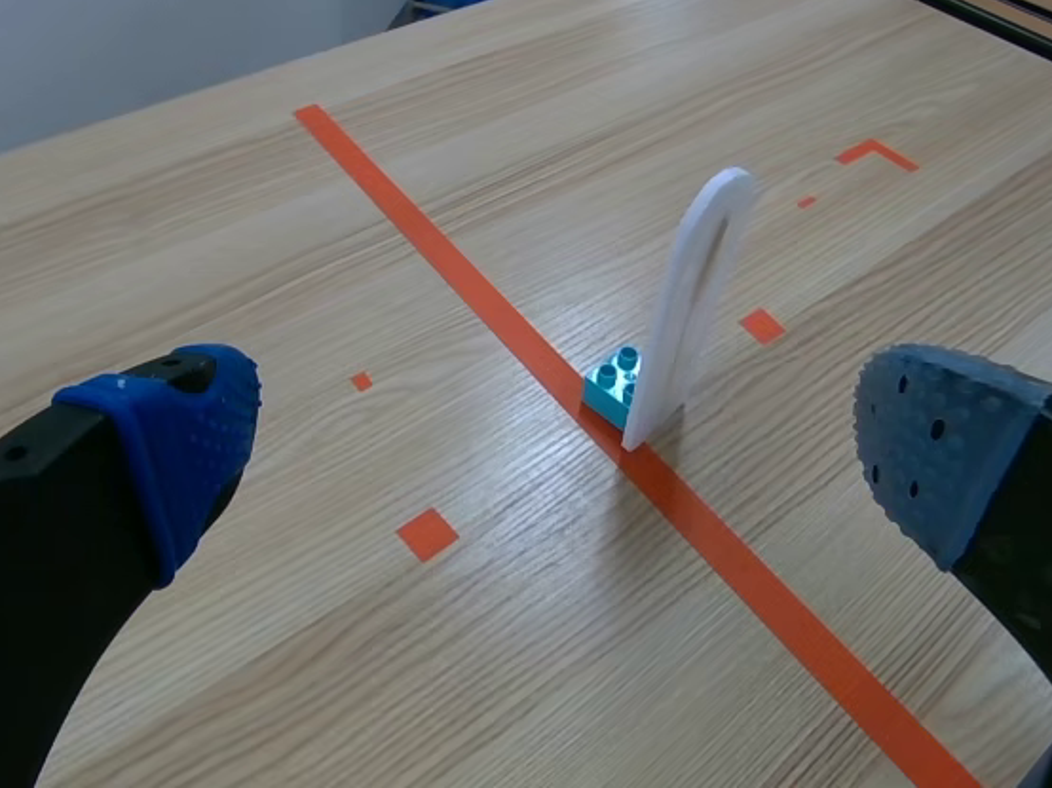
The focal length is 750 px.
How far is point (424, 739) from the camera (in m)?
0.274
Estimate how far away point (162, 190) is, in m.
0.462
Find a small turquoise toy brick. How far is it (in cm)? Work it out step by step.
Location: (610, 384)
Endpoints: (602, 414), (618, 349)
Apparent size = sqrt((618 - 602)^2 + (414 - 349)^2) = 67 px
Actual size: about 3.2 cm
Depth = focal length * actual size / apparent size = 750 * 3.2 / 67 = 35.8 cm
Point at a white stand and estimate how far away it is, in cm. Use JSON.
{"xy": [714, 219], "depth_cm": 27.0}
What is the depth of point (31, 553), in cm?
7.3
